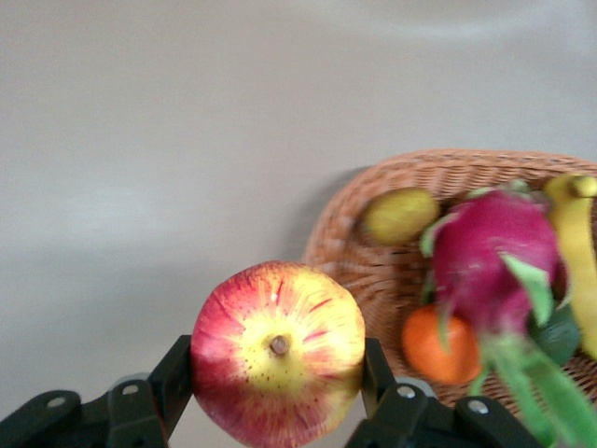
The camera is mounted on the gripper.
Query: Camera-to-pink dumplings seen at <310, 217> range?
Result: not found
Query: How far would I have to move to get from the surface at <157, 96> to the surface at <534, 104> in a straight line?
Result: 15.7 in
